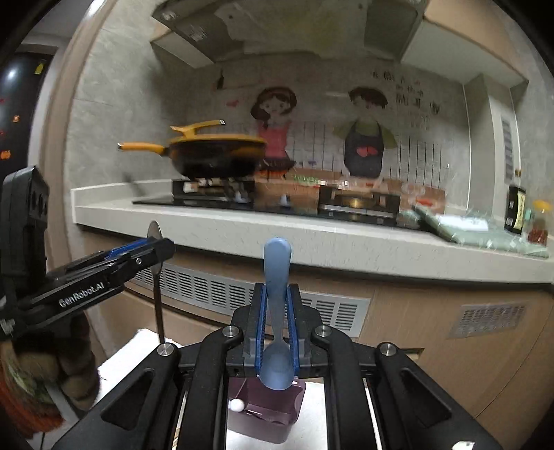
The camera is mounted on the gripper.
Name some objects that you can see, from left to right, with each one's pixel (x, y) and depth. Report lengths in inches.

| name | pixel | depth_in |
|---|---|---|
| black frying pan | [194, 156] | 19.6 |
| green cloth | [366, 127] | 28.5 |

